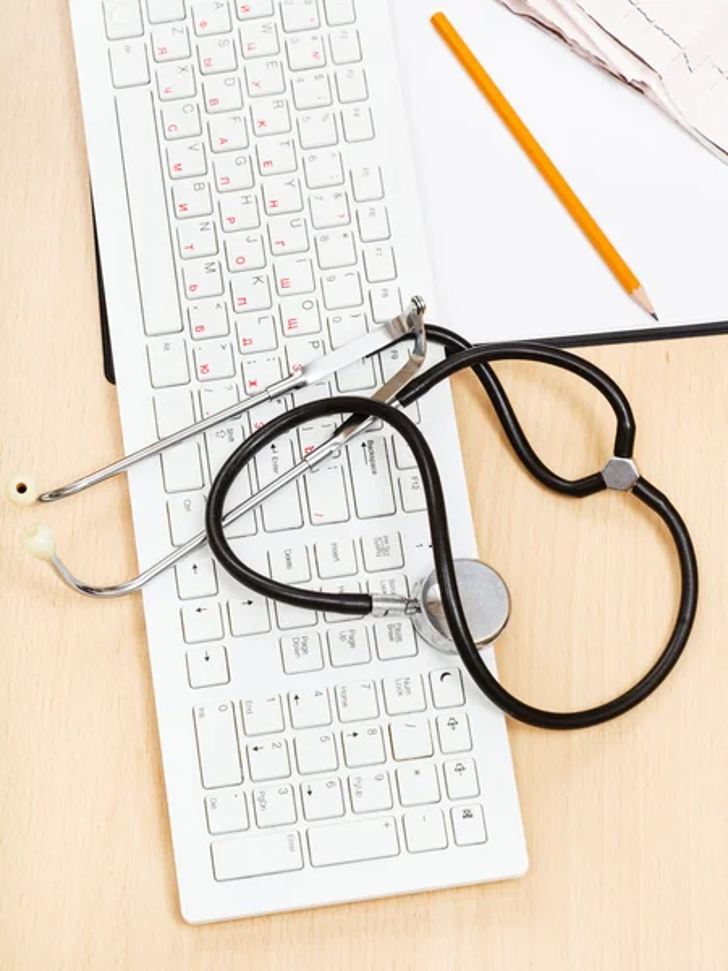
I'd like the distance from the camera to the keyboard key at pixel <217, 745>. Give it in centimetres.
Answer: 68.9
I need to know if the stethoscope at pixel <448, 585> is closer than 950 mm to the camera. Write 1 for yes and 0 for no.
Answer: 1
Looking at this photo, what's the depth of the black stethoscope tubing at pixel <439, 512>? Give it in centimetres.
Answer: 67.1
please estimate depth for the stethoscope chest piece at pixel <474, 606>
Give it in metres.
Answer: 0.685
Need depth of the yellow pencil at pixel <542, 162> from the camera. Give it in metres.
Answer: 0.752
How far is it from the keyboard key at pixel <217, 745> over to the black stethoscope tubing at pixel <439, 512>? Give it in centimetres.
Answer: 13.5
